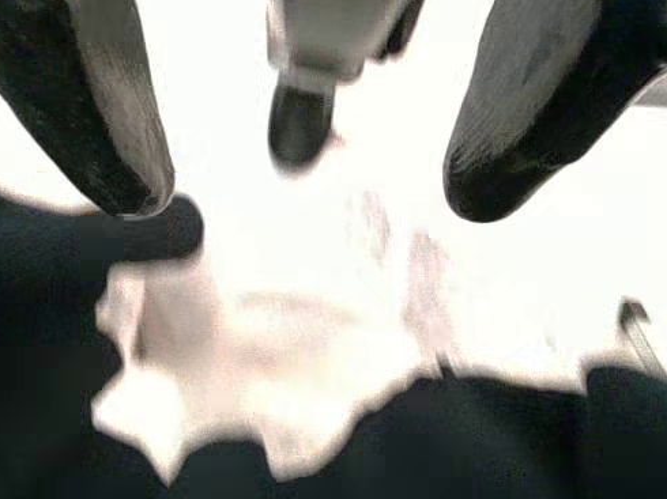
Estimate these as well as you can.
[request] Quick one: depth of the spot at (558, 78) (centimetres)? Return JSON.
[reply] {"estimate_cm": 6.5}
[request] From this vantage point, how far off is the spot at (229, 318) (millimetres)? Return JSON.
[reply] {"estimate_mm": 630}
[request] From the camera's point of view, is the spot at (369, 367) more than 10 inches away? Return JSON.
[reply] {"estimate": true}
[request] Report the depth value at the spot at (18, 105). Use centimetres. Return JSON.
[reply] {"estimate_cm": 6.1}
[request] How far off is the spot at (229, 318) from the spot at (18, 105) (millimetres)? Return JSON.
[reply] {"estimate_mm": 583}
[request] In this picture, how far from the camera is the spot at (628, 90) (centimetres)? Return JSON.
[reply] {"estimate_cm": 6.4}
